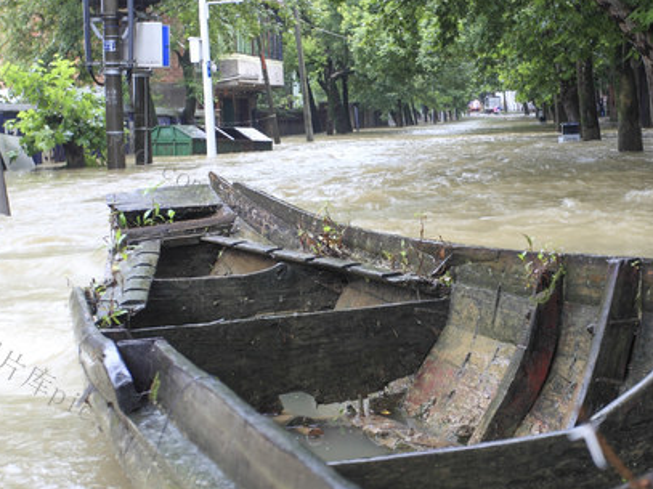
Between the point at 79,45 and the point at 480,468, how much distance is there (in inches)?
1358

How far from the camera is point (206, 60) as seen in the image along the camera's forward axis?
111ft

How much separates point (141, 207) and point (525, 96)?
28.8 m

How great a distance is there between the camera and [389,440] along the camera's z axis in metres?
4.73

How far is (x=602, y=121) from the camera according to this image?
46.8 meters

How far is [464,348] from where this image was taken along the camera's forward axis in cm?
501

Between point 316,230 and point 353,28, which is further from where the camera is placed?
point 353,28

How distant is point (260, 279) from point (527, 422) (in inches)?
99.3

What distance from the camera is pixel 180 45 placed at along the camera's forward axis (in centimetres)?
4251

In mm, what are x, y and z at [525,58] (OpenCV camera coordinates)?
(4291, -4032, 24648)

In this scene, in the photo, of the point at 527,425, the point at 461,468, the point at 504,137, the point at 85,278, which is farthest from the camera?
the point at 504,137

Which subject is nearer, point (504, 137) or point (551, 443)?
point (551, 443)

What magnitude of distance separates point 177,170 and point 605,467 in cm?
2392

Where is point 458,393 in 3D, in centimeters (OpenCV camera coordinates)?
(56, 63, 487)

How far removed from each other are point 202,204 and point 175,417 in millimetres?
6695

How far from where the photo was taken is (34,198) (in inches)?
768

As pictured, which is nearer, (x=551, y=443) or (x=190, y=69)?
(x=551, y=443)

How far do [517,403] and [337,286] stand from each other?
7.11 feet

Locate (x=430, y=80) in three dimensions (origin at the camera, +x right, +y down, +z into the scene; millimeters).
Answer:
(5282, -8290, 58314)

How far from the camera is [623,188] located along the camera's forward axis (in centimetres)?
1388

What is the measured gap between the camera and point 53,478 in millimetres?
4874

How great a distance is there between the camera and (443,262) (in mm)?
5380

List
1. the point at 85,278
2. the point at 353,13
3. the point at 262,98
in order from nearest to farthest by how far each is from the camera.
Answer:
the point at 85,278 → the point at 353,13 → the point at 262,98
